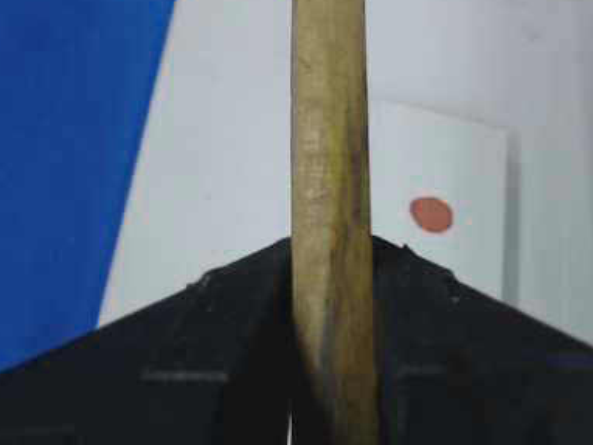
How much distance separates the camera from the spot at pixel <87, 199> in centimeters? Answer: roughly 37.2 cm
quick check: the spot at pixel <342, 124> or the spot at pixel <379, 155> closer to cam? Answer: the spot at pixel <342, 124>
What is the depth value of the spot at pixel <64, 141> in centimeters? Answer: roughly 38.1 cm
Estimate the distance that separates the spot at pixel <329, 394> and the spot at pixel <87, 199>. [centimeters] Answer: roughly 26.4 cm
Estimate how far from the lens the spot at pixel <329, 394> is. [centimeters] Answer: roughly 12.2 cm
From the camera, how far is the spot at pixel <50, 33> in centimeters? Answer: roughly 40.3 cm
How far is the spot at pixel <540, 5> from where the picture was taken in centimeters? Answer: roughly 46.2 cm
